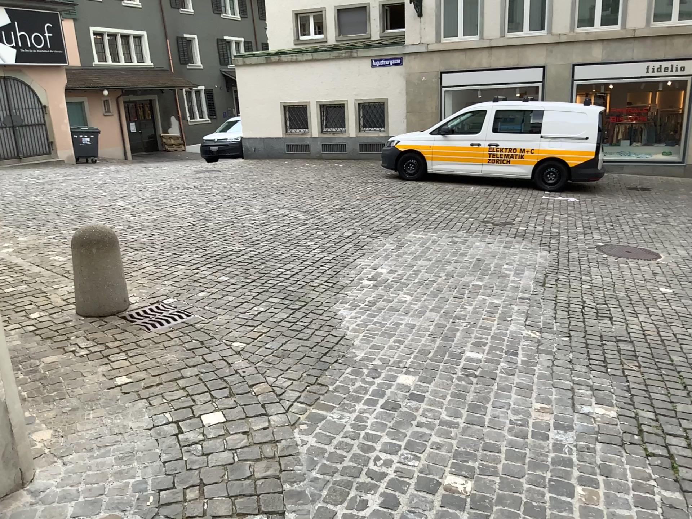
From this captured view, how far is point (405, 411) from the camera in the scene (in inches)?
122

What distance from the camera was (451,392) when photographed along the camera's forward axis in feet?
10.9

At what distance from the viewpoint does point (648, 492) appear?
2484 mm

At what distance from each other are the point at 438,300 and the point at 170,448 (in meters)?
2.85

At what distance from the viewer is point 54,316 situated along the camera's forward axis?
437 centimetres

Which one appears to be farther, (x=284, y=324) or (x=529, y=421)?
(x=284, y=324)

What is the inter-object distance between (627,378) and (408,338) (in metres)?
1.42

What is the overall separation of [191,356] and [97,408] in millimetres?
736

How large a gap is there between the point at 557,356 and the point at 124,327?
9.99ft

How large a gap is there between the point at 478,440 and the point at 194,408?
147 centimetres

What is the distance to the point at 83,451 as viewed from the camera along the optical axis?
8.67 feet

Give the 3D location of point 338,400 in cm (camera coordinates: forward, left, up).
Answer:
(317, 1, -77)

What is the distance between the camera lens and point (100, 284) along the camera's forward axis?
4418 millimetres

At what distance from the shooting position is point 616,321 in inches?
183

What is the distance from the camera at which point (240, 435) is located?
2.81 metres

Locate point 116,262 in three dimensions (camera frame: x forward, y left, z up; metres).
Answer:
(4.47, 1.74, -0.02)

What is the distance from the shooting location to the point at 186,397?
3166mm

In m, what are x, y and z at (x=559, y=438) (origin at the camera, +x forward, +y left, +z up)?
(2.88, -1.10, -0.89)

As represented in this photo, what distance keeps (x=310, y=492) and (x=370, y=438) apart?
501 millimetres
